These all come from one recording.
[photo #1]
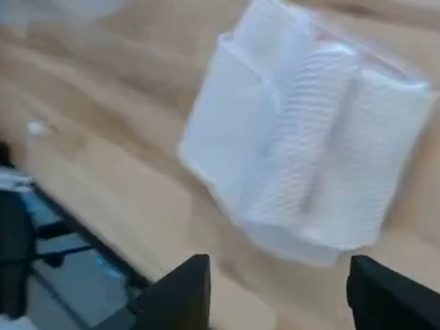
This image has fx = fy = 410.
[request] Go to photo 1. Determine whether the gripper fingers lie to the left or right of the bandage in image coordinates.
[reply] left
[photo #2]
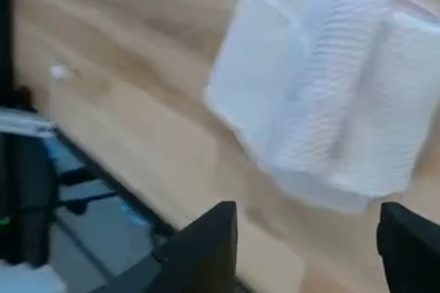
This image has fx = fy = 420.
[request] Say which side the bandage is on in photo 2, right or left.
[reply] right
